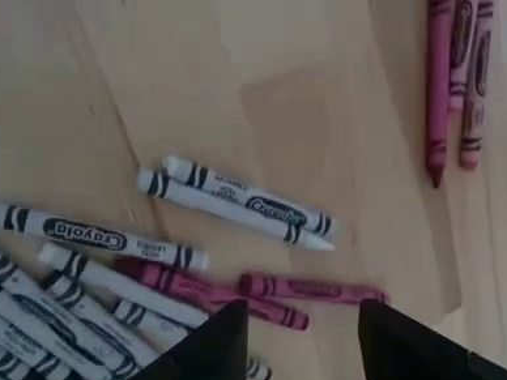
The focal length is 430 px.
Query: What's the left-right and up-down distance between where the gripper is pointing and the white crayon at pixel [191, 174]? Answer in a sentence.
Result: Translate 4.0 centimetres to the left and 2.1 centimetres up.
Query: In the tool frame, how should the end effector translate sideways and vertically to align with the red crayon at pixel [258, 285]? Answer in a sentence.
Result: In the gripper's own frame, pointing the fingers straight at the red crayon at pixel [258, 285] calls for a shift of 1.5 centimetres to the left and 3.0 centimetres down.
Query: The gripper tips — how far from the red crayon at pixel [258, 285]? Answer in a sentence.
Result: I estimate 8.1 centimetres.
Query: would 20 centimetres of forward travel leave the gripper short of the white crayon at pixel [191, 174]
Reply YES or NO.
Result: NO
